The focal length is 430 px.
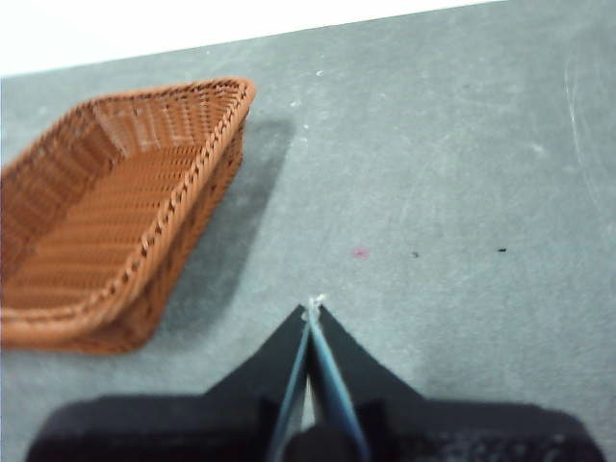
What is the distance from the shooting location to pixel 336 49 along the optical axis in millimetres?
608

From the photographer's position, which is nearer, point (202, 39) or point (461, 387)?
point (461, 387)

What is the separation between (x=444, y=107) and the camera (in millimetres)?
428

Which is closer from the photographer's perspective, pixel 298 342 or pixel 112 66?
pixel 298 342

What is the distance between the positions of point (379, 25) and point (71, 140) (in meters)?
0.462

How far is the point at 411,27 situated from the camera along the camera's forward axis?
0.619 meters

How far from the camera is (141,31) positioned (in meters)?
0.728

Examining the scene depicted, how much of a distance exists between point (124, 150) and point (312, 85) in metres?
0.231

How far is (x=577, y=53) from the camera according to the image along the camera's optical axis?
1.499 ft

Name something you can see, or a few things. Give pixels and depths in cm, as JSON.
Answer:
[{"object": "woven reddish-brown basket", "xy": [115, 207], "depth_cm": 39.2}]

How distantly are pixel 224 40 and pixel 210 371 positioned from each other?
627mm

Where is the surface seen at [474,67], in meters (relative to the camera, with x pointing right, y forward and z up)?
(0.174, 0.480, 0.178)

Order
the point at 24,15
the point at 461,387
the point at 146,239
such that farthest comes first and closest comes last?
the point at 24,15 > the point at 146,239 > the point at 461,387

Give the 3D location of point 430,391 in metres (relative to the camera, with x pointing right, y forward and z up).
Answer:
(0.057, 0.217, -0.081)

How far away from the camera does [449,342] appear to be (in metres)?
0.235

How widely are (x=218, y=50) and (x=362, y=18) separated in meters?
0.234

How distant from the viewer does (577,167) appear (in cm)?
32.1

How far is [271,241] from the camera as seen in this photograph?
325 mm
